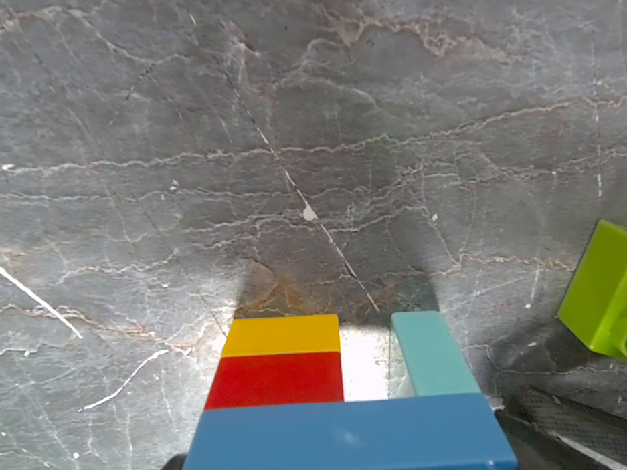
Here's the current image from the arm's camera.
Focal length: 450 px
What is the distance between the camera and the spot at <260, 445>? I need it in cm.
about 8.6 cm

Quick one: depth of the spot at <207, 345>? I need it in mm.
about 136 mm

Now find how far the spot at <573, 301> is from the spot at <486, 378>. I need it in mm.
about 35 mm

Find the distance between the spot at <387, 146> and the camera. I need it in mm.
about 117 mm

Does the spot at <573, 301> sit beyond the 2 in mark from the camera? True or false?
true

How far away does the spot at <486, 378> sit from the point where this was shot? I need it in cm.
about 13.9 cm

